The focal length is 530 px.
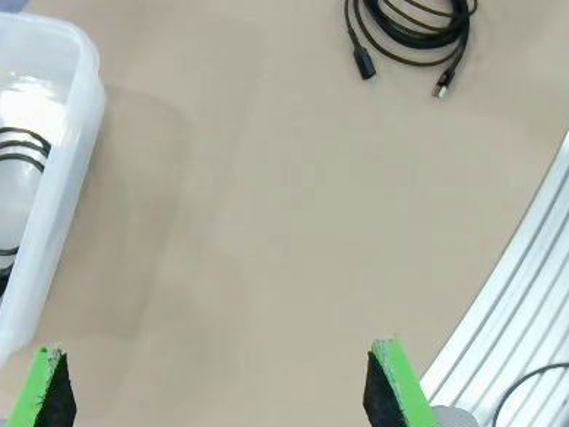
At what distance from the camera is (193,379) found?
495 millimetres

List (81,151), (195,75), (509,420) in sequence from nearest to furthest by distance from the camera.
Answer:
1. (81,151)
2. (195,75)
3. (509,420)

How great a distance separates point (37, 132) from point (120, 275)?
0.182m

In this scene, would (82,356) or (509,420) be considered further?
(509,420)

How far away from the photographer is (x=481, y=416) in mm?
632

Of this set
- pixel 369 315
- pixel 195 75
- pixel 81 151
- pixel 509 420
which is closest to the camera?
pixel 81 151

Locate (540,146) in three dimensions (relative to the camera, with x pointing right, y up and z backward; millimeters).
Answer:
(282, 72, -534)

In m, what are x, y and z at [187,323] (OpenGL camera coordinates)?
(-0.093, -0.108, -0.503)

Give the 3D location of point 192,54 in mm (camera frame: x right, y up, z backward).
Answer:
(-96, 170, -543)

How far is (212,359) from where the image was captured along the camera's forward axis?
498 mm

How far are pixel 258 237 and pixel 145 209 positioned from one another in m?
0.117

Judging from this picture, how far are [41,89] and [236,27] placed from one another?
0.224 m

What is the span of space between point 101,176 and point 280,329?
9.41 inches

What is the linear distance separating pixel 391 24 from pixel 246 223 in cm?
26.3

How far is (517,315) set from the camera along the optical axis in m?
0.651

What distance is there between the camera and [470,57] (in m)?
0.547

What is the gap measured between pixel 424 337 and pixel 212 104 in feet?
1.040

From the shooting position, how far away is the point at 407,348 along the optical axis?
50.3cm

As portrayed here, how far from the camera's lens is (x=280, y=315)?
1.659ft

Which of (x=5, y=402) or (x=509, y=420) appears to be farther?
(x=509, y=420)

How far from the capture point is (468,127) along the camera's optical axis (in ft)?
1.755

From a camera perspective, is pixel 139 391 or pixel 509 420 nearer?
pixel 139 391

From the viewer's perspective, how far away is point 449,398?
63.1 cm
